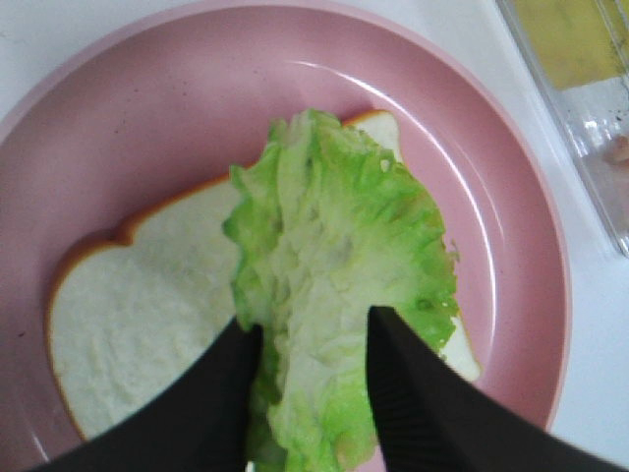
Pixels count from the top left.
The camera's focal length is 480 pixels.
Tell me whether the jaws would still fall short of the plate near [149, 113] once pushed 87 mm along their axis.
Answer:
Nope.
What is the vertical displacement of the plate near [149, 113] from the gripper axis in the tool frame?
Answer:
Up by 47 mm.
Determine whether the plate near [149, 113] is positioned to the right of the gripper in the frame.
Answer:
Nope.
